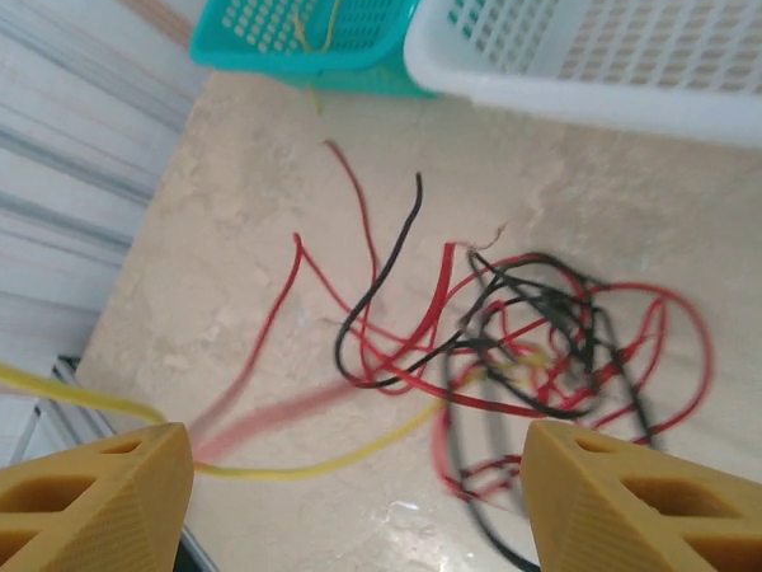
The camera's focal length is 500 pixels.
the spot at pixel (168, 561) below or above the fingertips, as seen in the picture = below
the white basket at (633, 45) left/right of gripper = right
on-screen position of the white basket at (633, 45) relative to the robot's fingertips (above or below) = above
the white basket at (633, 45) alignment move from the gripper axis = right by 0.172 m, up by 0.055 m
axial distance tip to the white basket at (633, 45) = 0.274 m
